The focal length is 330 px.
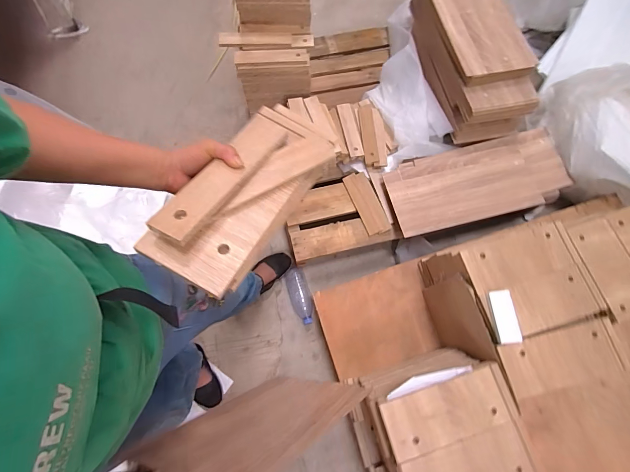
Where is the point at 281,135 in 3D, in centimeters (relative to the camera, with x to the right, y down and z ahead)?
(-5.0, -14.9, 49.2)

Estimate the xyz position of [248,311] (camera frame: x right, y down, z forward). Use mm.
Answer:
(-234, 269, 1182)

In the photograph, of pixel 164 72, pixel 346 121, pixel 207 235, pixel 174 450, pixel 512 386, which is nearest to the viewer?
pixel 207 235

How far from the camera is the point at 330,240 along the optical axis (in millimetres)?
1139

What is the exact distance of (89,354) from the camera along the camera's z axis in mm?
240

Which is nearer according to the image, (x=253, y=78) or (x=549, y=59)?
(x=253, y=78)

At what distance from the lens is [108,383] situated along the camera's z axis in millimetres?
321

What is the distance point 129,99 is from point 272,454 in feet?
5.11

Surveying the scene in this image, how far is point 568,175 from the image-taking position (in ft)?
3.75

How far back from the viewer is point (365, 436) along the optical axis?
970 millimetres

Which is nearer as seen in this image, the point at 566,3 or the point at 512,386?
the point at 512,386

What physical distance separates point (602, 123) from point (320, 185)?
0.91m

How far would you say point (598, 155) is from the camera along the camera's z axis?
1053 millimetres

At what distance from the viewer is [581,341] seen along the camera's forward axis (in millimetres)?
794

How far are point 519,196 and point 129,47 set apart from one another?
175.4cm

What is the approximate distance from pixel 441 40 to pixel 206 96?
0.99m

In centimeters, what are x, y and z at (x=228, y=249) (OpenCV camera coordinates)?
(-11.0, 1.7, 42.1)

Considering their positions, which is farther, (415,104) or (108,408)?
(415,104)

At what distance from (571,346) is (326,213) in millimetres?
762

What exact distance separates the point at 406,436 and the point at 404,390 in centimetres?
9.4

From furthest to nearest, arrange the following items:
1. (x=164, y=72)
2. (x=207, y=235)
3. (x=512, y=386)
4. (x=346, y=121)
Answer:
(x=164, y=72), (x=346, y=121), (x=512, y=386), (x=207, y=235)

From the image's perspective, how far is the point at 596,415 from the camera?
3.439 feet

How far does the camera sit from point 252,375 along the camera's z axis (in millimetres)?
1119
